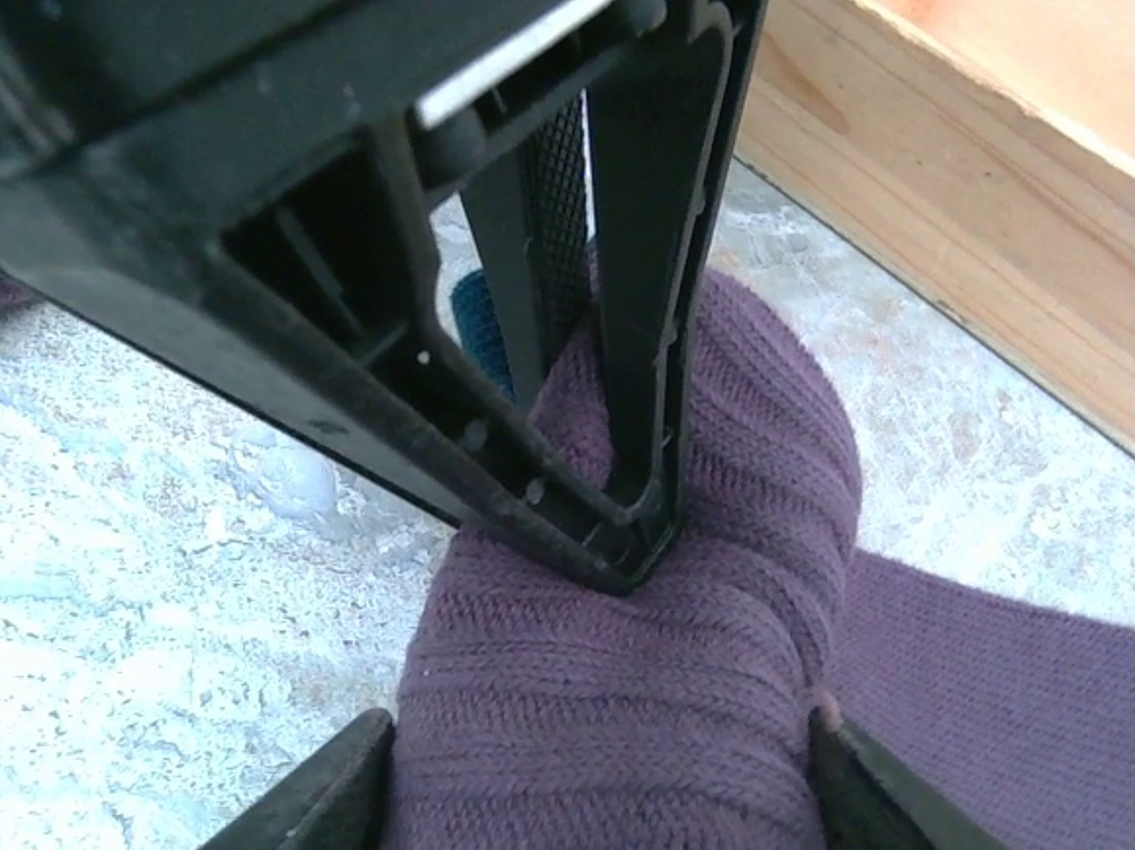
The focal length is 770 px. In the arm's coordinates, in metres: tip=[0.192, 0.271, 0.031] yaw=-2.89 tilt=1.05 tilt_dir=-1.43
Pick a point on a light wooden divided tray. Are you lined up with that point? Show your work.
Light wooden divided tray: at (1006, 145)
Going straight down, the gripper lands at: (602, 749)
Gap right in the picture ~ 0.085 m
Gap up in the picture ~ 0.124 m
Picture right, in the arm's axes = (cos(yaw), sin(yaw)) = (cos(-2.89), sin(-2.89)) = (-0.969, -0.249)
Picture up, in the arm's axes = (-sin(yaw), cos(yaw)) = (0.249, -0.969)
Move = gap right * picture right + gap up * picture up = 0.085 * (-0.969, -0.249) + 0.124 * (0.249, -0.969) = (-0.051, -0.141) m
Goal = tip + move = (0.192, 0.271) + (-0.051, -0.141) = (0.141, 0.130) m
Length of the move = sqrt((-0.051)**2 + (-0.141)**2) = 0.150 m
Lined up (within 0.02 m)? 0.150 >= 0.02, so no
